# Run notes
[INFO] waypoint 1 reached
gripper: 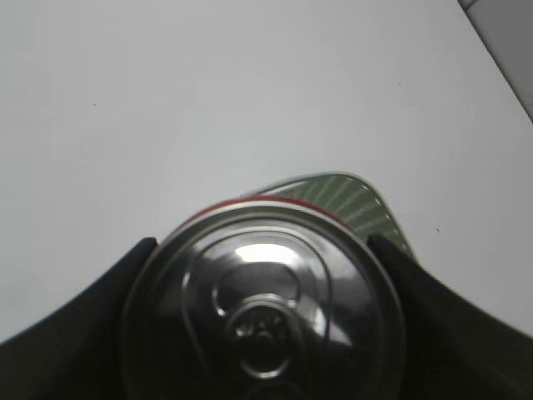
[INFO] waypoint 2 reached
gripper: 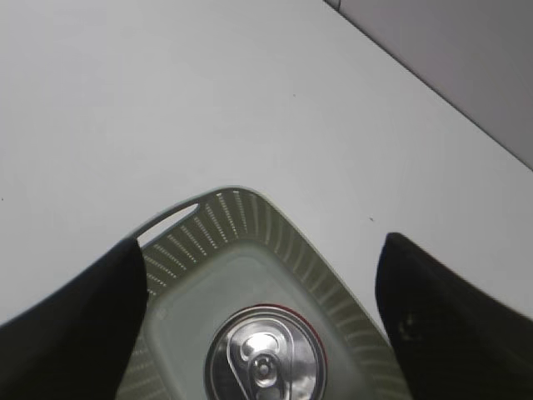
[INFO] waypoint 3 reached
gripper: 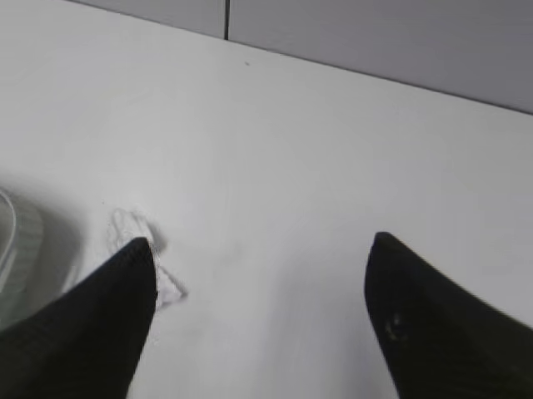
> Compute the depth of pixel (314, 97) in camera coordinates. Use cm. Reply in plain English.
I'd say 43.2 centimetres.
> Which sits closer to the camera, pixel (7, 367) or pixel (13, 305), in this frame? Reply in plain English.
That's pixel (7, 367).
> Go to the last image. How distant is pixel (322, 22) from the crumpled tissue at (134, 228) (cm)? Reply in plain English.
I'd say 26.4 centimetres.
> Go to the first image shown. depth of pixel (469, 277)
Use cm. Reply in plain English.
Estimated at 34.0 centimetres.
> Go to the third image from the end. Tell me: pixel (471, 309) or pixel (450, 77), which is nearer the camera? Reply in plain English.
Pixel (471, 309) is in front.
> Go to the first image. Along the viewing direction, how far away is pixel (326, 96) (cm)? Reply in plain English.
36.8 centimetres or so.
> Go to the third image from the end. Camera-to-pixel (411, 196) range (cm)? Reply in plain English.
I'd say 35.1 centimetres.
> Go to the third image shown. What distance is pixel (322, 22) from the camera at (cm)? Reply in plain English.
It's about 40.1 centimetres away.
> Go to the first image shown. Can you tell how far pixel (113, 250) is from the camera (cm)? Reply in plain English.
The camera is 33.7 centimetres from pixel (113, 250).
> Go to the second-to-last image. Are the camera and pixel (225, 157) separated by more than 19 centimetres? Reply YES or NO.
YES
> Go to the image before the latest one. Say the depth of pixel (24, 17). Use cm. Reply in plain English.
43.0 centimetres.
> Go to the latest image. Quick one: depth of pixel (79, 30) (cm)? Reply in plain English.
Pixel (79, 30) sits about 42.4 centimetres away.
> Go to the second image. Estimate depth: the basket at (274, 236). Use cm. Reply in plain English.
The camera is 32.4 centimetres from the basket at (274, 236).
